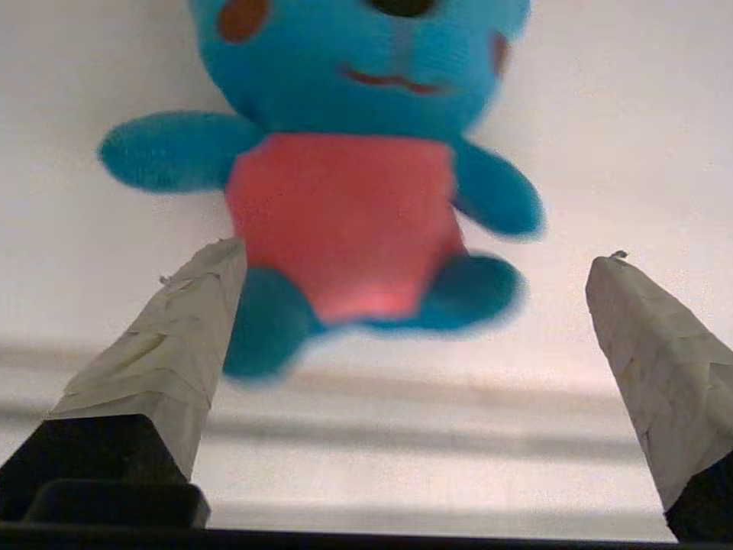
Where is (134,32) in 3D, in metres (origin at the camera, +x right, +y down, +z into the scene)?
(-0.106, -0.111, 0.228)

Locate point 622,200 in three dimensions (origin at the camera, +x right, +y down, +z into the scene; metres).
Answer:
(0.140, -0.041, 0.267)

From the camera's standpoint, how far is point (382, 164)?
164 millimetres

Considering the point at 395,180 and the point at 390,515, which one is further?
the point at 390,515

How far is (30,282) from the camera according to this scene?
0.707ft

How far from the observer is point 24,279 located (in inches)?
8.47

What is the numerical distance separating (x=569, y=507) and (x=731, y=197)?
0.653 ft

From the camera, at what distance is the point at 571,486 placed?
26.4cm

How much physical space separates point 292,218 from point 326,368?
10.5cm

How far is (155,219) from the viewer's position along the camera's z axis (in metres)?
0.23

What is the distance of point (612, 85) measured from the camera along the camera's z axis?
0.27m

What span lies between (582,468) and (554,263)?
0.11 m

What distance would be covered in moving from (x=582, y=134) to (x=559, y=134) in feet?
0.05

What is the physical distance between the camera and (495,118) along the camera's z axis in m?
0.26

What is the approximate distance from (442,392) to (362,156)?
139mm

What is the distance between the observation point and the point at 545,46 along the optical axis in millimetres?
262

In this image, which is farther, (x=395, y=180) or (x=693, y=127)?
(x=693, y=127)

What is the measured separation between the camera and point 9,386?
21.7cm

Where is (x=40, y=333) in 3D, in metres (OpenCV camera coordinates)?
(-0.144, 0.026, 0.218)
